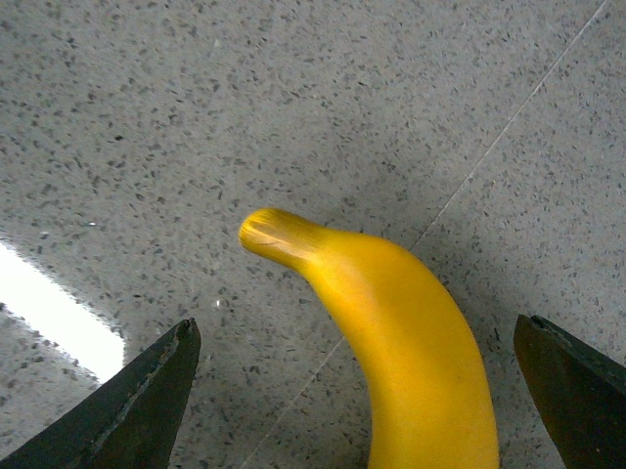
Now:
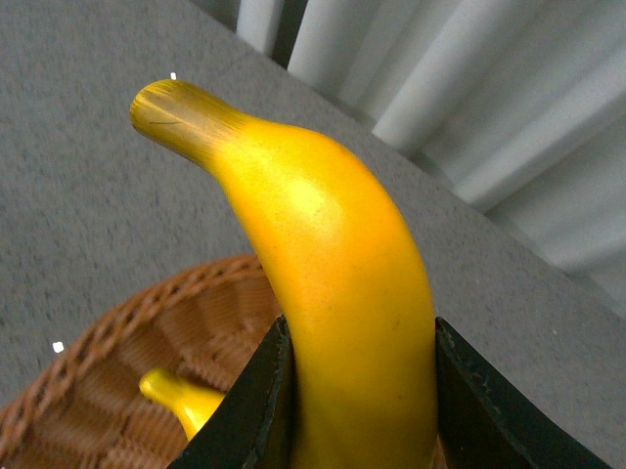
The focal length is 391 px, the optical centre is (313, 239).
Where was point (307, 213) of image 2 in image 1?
moved
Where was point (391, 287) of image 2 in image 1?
moved
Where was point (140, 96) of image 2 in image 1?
moved
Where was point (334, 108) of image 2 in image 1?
out of view
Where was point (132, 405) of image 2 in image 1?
out of view
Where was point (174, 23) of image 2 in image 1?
out of view
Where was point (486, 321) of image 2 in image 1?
out of view
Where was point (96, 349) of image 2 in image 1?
out of view
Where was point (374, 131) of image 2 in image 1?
out of view
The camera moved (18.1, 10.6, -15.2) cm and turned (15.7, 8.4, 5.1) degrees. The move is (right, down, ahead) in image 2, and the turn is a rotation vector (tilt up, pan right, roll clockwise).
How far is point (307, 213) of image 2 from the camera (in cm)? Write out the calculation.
Same point in image 1: it moved, so can't triangulate
Depth by eye ≈ 8.2 cm
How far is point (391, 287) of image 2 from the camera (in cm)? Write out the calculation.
Same point in image 1: it moved, so can't triangulate
Depth by eye ≈ 8.0 cm
